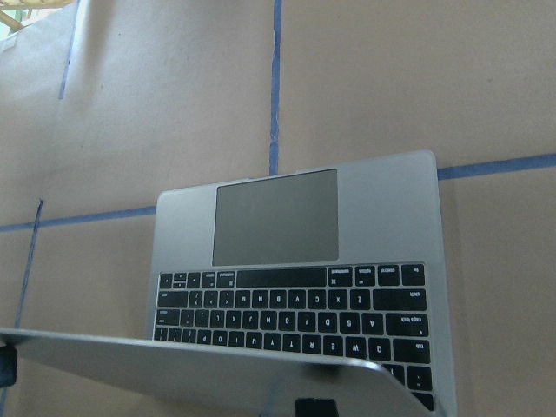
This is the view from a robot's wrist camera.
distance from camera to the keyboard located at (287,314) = 35.5 cm.
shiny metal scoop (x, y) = Not in this picture.
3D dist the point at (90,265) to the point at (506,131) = 47.9 cm.
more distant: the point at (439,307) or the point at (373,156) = The point at (373,156).
